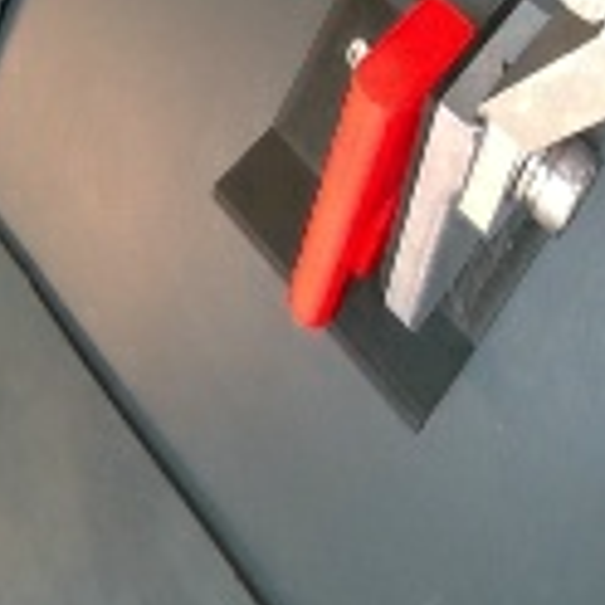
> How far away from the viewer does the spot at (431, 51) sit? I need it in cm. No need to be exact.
About 25 centimeters.
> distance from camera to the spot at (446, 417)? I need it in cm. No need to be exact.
About 35 centimeters.
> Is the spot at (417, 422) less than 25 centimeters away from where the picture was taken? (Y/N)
N.
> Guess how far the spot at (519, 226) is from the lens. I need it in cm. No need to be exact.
About 33 centimeters.
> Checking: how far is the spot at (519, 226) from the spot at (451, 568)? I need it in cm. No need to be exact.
About 12 centimeters.
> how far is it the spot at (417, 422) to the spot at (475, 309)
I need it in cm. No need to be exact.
About 5 centimeters.
